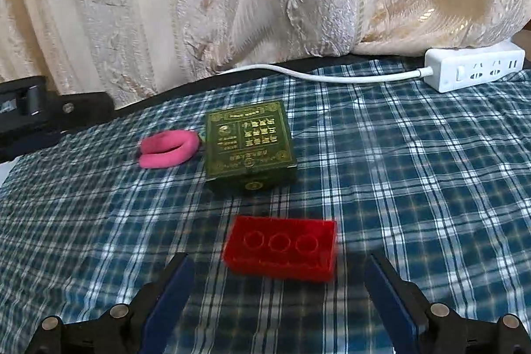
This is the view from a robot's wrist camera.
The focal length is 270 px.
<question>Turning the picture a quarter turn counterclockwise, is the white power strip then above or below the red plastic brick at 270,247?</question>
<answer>Above.</answer>
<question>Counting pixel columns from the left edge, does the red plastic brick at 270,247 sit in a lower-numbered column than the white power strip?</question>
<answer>Yes.</answer>
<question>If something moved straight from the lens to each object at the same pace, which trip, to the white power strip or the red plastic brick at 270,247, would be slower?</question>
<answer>The white power strip.</answer>
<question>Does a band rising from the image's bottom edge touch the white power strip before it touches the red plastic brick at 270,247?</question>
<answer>No.</answer>
